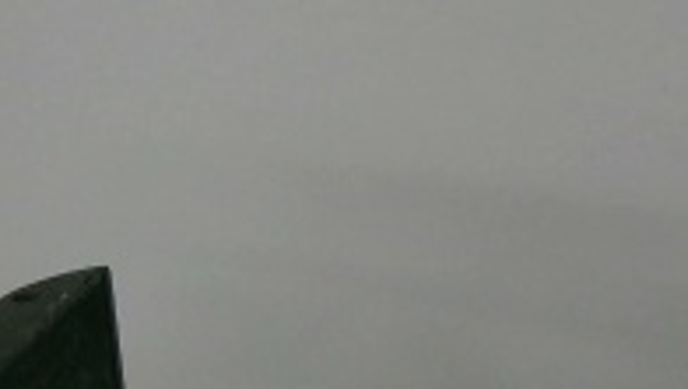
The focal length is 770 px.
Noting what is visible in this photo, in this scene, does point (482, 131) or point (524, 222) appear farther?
point (482, 131)

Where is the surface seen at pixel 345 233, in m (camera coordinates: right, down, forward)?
(0.001, 0.008, 0.163)

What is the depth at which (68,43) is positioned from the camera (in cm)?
21.7

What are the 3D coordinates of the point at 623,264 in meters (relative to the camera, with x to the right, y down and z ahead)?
(0.057, 0.014, 0.152)

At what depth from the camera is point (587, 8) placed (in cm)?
21.3

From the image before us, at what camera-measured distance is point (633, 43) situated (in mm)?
202

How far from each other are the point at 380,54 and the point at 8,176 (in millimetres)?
96

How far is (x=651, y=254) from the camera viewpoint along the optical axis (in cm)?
15.3

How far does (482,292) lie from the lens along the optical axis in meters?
0.150

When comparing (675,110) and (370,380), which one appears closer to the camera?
(370,380)

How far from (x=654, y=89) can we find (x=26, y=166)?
15.3cm

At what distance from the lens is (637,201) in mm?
164

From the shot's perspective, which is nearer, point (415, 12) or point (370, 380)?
point (370, 380)

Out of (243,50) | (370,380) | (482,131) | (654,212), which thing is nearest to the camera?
(370,380)

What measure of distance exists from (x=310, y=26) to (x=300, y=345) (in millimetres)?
104

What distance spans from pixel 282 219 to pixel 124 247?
0.111 ft

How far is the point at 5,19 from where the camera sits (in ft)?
0.747

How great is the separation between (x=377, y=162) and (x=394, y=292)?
0.037m

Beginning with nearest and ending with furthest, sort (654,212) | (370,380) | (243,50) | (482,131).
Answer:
(370,380)
(654,212)
(482,131)
(243,50)

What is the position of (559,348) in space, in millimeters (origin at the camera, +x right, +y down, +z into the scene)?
(41, 29, 140)

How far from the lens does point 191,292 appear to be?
0.156 m

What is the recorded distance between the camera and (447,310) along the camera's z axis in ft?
0.485

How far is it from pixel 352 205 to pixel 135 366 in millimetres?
57
